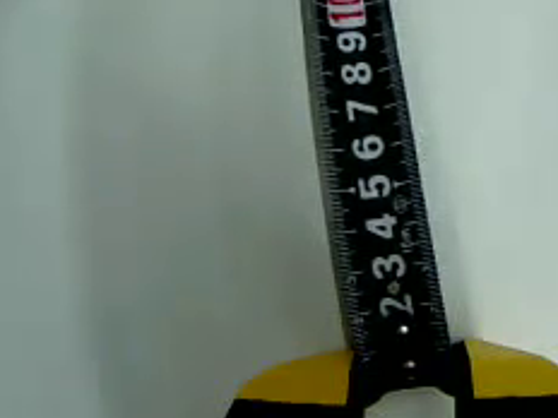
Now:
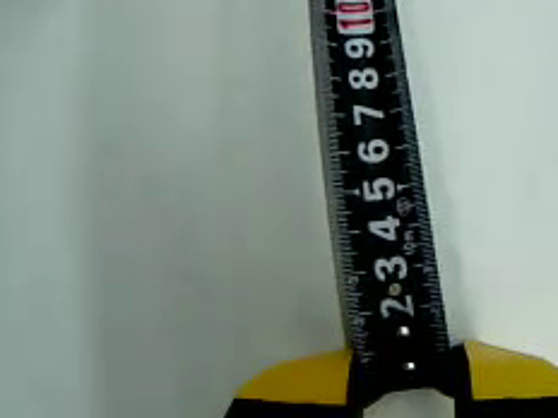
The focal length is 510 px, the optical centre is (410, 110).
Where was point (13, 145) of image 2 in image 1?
[6, 85]
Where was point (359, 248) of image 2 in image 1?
moved
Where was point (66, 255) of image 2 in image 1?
[54, 186]
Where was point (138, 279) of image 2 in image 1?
[123, 205]
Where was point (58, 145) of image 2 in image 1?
[50, 81]
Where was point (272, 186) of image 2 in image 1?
[255, 107]
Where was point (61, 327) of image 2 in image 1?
[48, 259]
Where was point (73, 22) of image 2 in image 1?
out of view
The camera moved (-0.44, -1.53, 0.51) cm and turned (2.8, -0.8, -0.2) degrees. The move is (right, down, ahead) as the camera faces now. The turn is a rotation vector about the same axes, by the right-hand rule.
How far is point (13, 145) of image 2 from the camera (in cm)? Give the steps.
Match in image 1: (6, 85)
Lens distortion: too large to triangulate
Depth: about 14.3 cm
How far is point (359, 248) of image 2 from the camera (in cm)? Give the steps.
Match in image 1: it moved, so can't triangulate
Depth: about 11.3 cm
